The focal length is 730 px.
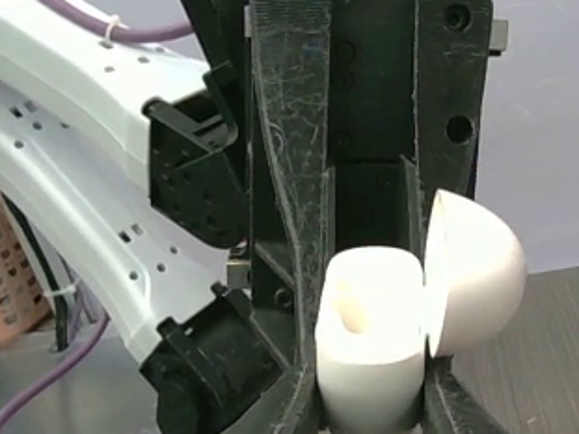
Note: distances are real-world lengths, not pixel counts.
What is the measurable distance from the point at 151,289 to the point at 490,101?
391 mm

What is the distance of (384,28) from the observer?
213 millimetres

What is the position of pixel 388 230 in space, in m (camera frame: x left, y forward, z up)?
(-0.029, 0.212, -0.004)

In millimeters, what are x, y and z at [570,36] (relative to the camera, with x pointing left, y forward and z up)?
(-258, 664, 166)

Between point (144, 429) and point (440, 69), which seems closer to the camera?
point (440, 69)

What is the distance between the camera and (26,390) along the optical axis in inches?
27.95

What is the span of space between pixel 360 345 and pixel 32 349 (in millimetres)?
772

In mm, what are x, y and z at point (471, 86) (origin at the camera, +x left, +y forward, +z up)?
(-50, 200, 36)

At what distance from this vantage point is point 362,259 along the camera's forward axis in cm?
14.8

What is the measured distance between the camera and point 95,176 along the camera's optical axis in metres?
0.48

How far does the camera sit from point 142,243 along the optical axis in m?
0.48

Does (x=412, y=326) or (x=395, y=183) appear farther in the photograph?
(x=395, y=183)

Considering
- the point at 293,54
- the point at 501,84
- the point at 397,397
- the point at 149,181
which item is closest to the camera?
the point at 397,397

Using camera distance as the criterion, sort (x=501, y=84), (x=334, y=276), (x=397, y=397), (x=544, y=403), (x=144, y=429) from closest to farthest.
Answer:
(x=397, y=397) < (x=334, y=276) < (x=544, y=403) < (x=144, y=429) < (x=501, y=84)

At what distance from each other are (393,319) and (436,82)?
0.09m

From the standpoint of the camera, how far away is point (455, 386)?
4.96 inches

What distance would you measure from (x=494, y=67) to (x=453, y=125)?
0.52m

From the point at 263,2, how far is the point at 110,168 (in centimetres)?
30.6

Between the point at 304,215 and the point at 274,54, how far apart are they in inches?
1.81

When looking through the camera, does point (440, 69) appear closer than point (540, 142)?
Yes

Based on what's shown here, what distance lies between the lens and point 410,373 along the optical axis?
0.416ft

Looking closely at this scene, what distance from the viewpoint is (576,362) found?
0.56 m

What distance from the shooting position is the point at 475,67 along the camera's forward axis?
201mm
